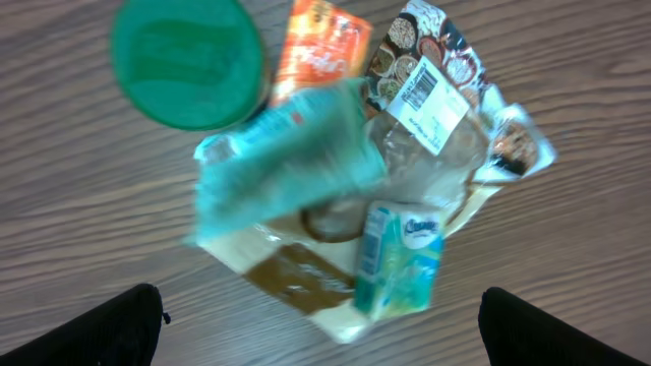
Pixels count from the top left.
Horizontal alignment with the barcode at <419, 93> requires moving which way, left or right? right
What's the spacing between the jaw tips and the green-lidded jar at <186, 42>? Report lengths in meters. Leave out the unit. 0.121
Tell me whether the teal packet at <403, 245> sits left of the fingers. Reply YES or NO. NO.
does the gripper's pointing line pass within 0.04 metres of the orange packet at <329, 35>
Reply YES or NO. NO.
From the camera, how far is the barcode at <419, 93>? Report lengths in meters. Leave out the unit. 0.195
What is the remaining forward travel for the fingers to reach the teal packet at <403, 245>? Report lengths in meters. Leave out the unit. 0.091
Moving forward 0.086 metres along where it's aimed, does the hand stay short of the orange packet at <329, 35>? Reply YES or NO. YES.
How much up-down offset separates the barcode at <419, 93> from the TCP's approach line in the tool frame? Report lengths in meters. 0.038 up
